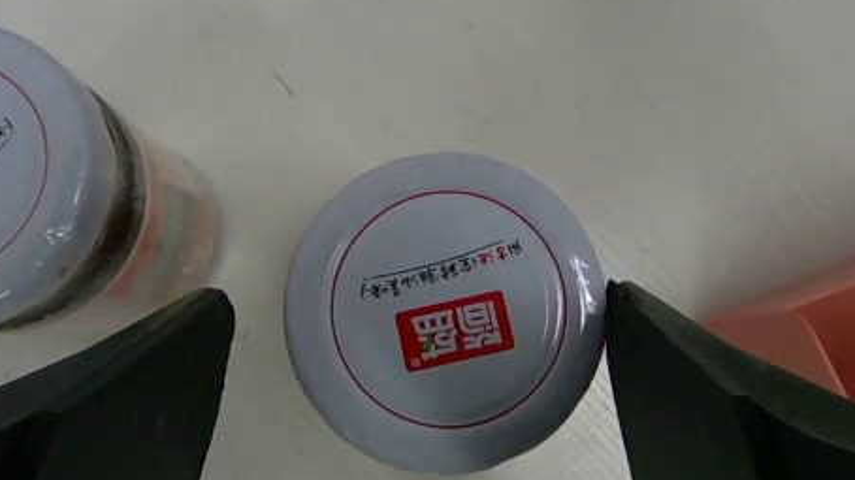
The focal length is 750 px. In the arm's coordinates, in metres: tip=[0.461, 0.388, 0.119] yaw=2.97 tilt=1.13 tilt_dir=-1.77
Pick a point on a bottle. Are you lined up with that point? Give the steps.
Bottle: pixel (6, 204)
Spot straight below the gripper: (416, 301)
Error right in the picture ≈ -0.078 m
Error up in the picture ≈ 0.017 m
Picture right, in the arm's axes = (cos(yaw), sin(yaw)) = (cos(2.97), sin(2.97)) = (-0.985, 0.171)
Picture up, in the arm's axes = (-sin(yaw), cos(yaw)) = (-0.171, -0.985)
Move = error right × picture right + error up × picture up = -0.078 × (-0.985, 0.171) + 0.017 × (-0.171, -0.985) = (0.074, -0.030) m
New position = tip + move = (0.461, 0.388) + (0.074, -0.030) = (0.535, 0.358) m
Distance to move = √(0.074² + (-0.030)²) = 0.080 m
Lined up (within 0.02 m)? 0.080 ≥ 0.02, so no
